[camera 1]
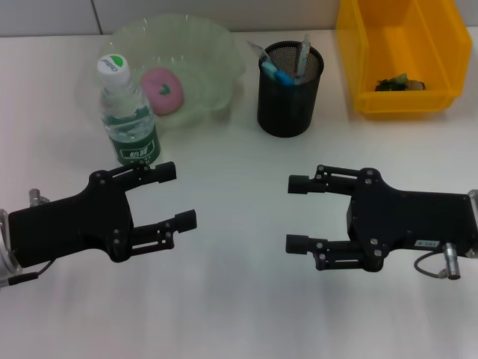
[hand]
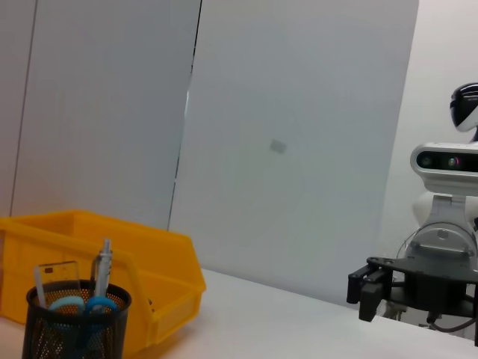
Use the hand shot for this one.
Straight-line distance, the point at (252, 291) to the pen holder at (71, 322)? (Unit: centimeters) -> 49.5 centimeters
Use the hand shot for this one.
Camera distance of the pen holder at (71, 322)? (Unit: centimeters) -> 34.3 centimeters
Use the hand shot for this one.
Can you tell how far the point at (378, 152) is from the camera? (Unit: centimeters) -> 79.9 centimeters
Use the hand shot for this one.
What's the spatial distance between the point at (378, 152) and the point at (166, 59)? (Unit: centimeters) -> 40.8 centimeters
